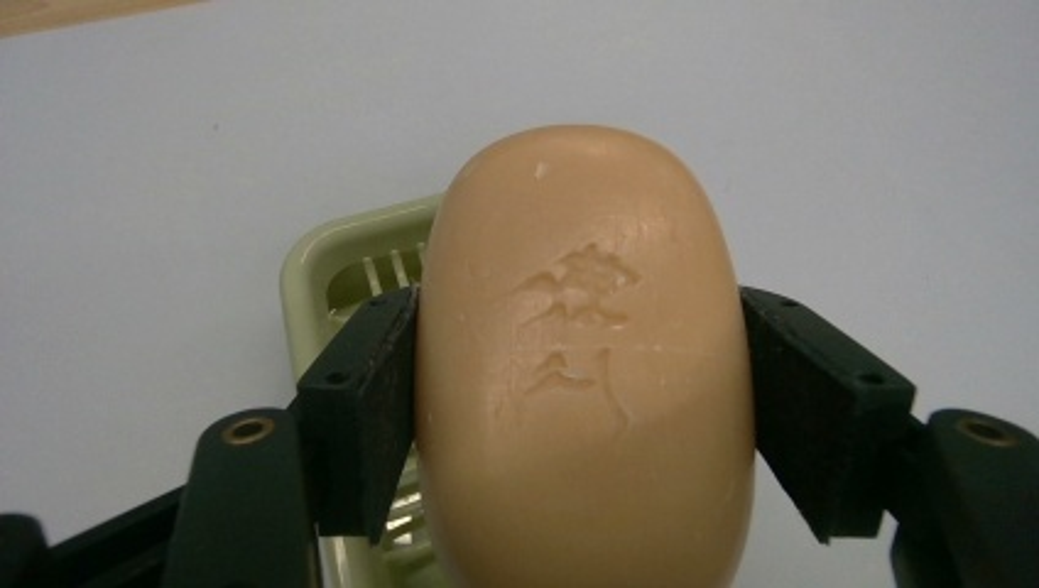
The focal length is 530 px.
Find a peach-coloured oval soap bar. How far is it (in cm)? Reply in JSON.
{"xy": [586, 415], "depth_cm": 7.0}
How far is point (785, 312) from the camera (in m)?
0.086
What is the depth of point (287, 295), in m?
0.151
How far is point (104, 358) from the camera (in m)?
0.171
